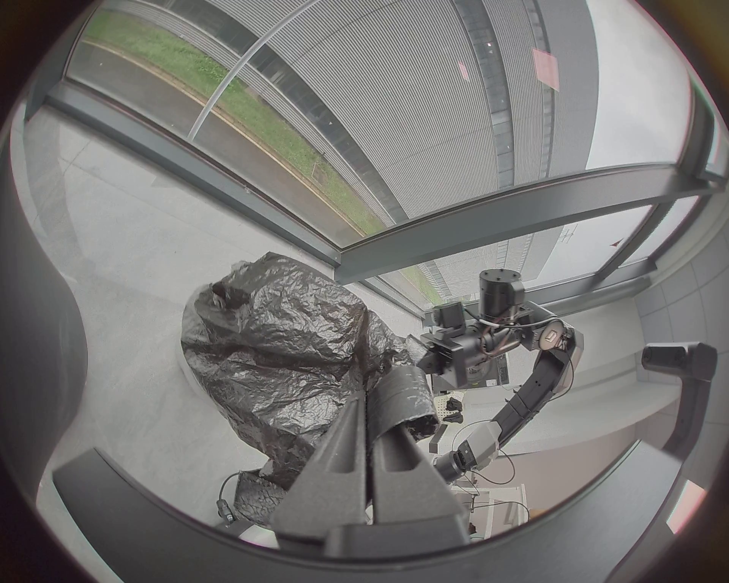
Prompt: Let me know the depth of the spot at x=200, y=263. (in mm) Roughly is fine. Use a full sentence.
Response: The spot at x=200, y=263 lies at roughly 413 mm from the camera.

Prompt: dist the spot at x=477, y=443 to the spot at x=250, y=180? (in mm) Roughly is fine. Use a full sentence.
Response: As the crow flies, the spot at x=477, y=443 to the spot at x=250, y=180 is 1009 mm.

Prompt: How far is it from the spot at x=347, y=152 over to the spot at x=200, y=263? (in mm) Roughly is fine. Use a full sentence.
Response: Measured in 3D, the distance from the spot at x=347, y=152 to the spot at x=200, y=263 is 498 mm.

Prompt: Does the spot at x=250, y=180 appear closer to the camera than the spot at x=400, y=212 in this picture? Reply YES or NO.
Response: YES.

Prompt: From the camera's point of view, is the spot at x=477, y=443 or the spot at x=399, y=292 farther away? Use a full sentence.
Response: Between the spot at x=477, y=443 and the spot at x=399, y=292, the one that lies farther from the camera is the spot at x=399, y=292.

